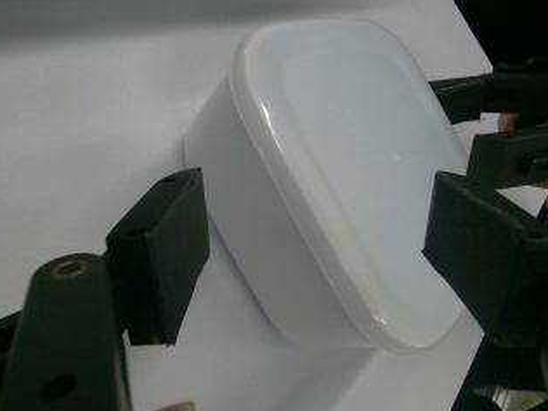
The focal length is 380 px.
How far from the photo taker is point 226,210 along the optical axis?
0.149m

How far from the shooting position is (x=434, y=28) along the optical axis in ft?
1.288

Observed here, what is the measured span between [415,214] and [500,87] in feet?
0.361

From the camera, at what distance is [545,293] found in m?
0.070

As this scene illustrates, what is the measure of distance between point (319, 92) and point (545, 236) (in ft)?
0.278

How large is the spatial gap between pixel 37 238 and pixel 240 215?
6.7 cm

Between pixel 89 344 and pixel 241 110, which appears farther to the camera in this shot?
pixel 241 110

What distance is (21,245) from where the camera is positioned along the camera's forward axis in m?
0.123

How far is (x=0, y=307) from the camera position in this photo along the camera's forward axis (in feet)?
0.376

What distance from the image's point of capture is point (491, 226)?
0.251 ft

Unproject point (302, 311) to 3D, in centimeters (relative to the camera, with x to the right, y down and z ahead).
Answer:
(1.1, 3.9, 13.8)

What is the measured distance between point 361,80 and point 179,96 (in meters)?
0.084

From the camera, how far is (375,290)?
0.377 ft

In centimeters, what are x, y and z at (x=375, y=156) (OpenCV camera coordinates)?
(3.7, -1.8, 13.7)

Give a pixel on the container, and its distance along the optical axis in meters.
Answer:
(332,129), 0.128 meters

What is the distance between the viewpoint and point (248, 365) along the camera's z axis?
15.2 cm

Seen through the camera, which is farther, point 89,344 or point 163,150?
point 163,150

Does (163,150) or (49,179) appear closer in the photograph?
(49,179)
